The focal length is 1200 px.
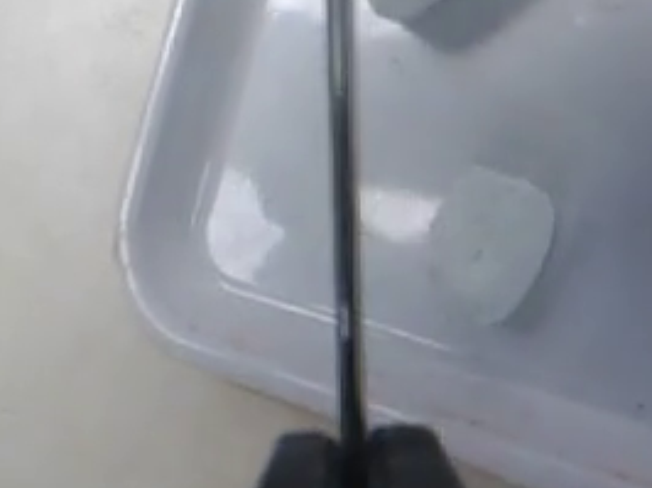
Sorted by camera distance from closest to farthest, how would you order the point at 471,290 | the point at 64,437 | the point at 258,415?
the point at 471,290, the point at 258,415, the point at 64,437

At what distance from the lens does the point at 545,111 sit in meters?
0.242

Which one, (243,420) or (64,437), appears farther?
(64,437)

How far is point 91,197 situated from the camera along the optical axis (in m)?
0.303

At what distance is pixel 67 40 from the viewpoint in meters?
0.314

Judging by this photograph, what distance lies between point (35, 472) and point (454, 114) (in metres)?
0.137

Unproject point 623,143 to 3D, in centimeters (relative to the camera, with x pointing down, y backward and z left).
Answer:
(-2.0, -23.4, -5.8)

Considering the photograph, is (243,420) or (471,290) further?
(243,420)

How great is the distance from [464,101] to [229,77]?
0.201 ft

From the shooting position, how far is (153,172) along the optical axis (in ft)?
0.924

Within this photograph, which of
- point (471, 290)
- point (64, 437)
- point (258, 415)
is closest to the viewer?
point (471, 290)

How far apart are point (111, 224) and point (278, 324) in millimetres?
57

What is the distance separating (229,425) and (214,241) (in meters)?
0.042

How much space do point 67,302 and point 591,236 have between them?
0.135 m

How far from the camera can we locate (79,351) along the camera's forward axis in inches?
11.74

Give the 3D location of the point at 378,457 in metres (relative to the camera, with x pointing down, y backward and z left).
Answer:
(0.019, -0.109, -0.005)

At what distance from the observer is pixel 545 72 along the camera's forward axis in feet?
0.799

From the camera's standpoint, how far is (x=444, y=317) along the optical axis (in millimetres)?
248

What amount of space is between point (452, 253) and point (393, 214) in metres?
0.017

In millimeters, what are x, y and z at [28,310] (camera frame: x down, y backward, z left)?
(17, -308, 75)

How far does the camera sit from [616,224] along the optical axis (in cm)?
23.3

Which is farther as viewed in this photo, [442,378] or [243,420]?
[243,420]

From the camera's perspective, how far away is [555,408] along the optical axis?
234 mm
